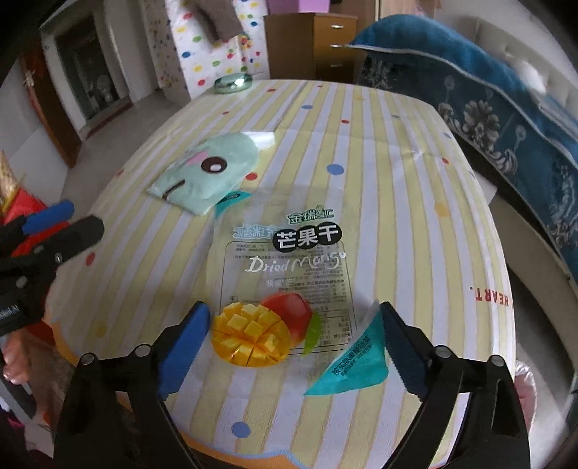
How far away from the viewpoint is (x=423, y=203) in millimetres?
152

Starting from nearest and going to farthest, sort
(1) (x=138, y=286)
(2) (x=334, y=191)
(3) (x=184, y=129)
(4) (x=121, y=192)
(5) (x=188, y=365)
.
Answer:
(5) (x=188, y=365), (1) (x=138, y=286), (2) (x=334, y=191), (4) (x=121, y=192), (3) (x=184, y=129)

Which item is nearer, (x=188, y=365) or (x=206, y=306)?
(x=188, y=365)

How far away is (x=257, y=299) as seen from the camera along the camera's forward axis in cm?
12.0

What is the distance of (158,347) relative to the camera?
6.8cm

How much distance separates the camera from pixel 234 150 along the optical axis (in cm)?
17.7

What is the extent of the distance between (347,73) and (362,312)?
1.553 metres

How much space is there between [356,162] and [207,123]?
0.633 ft

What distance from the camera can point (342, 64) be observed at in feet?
3.345

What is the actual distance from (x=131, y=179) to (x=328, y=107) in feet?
0.825

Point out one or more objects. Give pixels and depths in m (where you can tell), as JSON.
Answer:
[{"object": "striped tablecloth", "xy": [397, 180], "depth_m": 0.166}, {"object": "clear dried-mango wrapper", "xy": [289, 274]}]

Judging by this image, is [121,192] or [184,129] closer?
[121,192]

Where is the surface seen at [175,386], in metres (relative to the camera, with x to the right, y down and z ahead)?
(-0.044, 0.053, 0.063)

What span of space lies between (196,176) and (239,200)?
0.045 m

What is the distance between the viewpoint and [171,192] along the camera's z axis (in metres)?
0.162

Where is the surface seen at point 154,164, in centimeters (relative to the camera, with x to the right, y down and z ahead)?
(-15.2, -8.9, 20.0)

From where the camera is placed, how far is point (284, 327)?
0.104 meters

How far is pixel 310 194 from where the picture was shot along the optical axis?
0.159 metres
